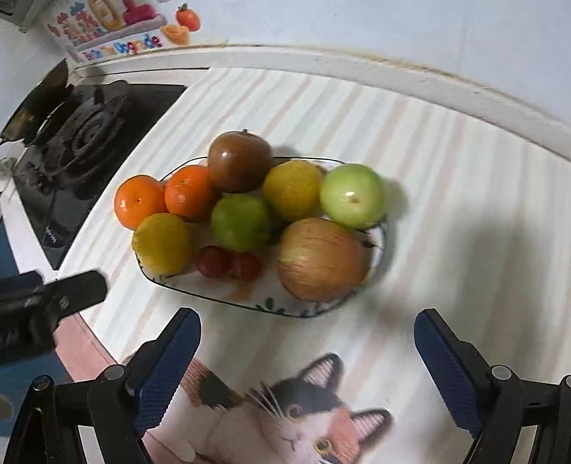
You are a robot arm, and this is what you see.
In this picture, how far from the camera is the black gas stove at (x=81, y=137)? In cm, please. Leave out the unit. 49.6
In three-dimensional space, how far apart are the oval patterned plate at (x=289, y=312) and the surface at (x=557, y=231)? In cm, please. Leave out the unit. 30.0
What's the range from the camera to the oval patterned plate at (x=289, y=312)? In cm, please. Leave out the unit. 23.4
If I drew a straight line from the black gas stove at (x=81, y=137) to the surface at (x=68, y=255), how long would it be? In cm, please. Leave out the unit. 27.6
Taking depth into account, what's the distance between the surface at (x=475, y=93) and the surface at (x=257, y=367)? In cm, please. Leave out the unit. 39.1
Give an estimate of the distance between the surface at (x=108, y=138) and the surface at (x=271, y=362). In cm, please. Leave out the unit. 49.2
